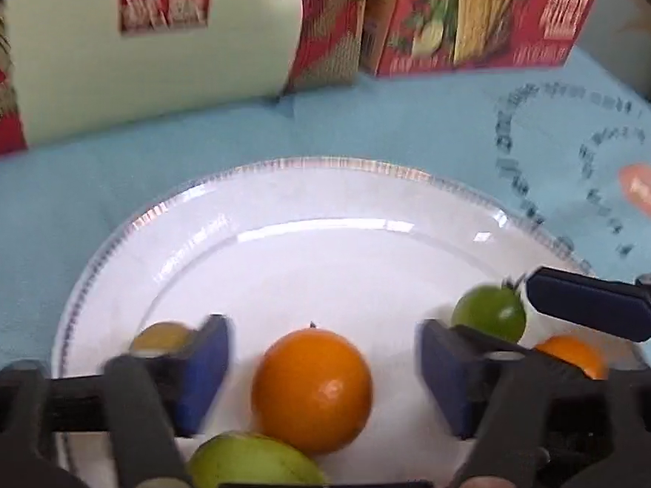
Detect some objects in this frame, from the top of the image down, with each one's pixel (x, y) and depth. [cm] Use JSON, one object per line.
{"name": "green tomato", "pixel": [493, 310], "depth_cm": 17.9}
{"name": "orange fruit", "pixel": [570, 349], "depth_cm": 16.9}
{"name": "orange fruit", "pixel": [312, 389], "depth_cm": 14.3}

